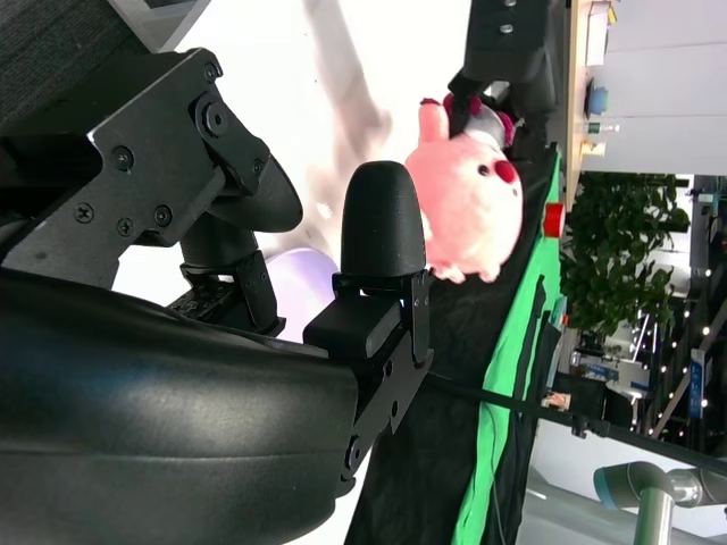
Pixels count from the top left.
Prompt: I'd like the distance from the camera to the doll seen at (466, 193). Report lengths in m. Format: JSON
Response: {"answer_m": 0.387}

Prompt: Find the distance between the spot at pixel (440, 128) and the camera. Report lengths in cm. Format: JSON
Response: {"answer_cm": 41.1}

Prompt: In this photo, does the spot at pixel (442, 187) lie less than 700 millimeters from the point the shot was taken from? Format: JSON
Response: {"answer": true}

